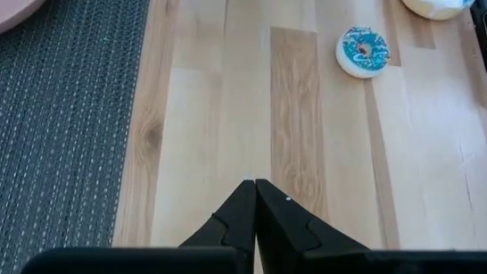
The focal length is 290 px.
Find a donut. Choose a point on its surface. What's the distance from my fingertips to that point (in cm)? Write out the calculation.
Where the fingertips would meet: pixel (257, 194), depth: about 11.0 cm
Donut: pixel (362, 50), depth: about 26.2 cm
Forward = object depth - fingertip depth = 26.2 - 11.0 = 15.2 cm
Right of the fingertips: about 11.0 cm
Down from the fingertips: about -10.4 cm
Total distance = sqrt(forward^2 + right^2 + down^2) = sqrt(15.2^2 + 11.0^2 + (-10.4)^2) = 21.5 cm
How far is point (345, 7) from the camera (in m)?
0.29
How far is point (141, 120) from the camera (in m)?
0.23
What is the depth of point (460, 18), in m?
0.32
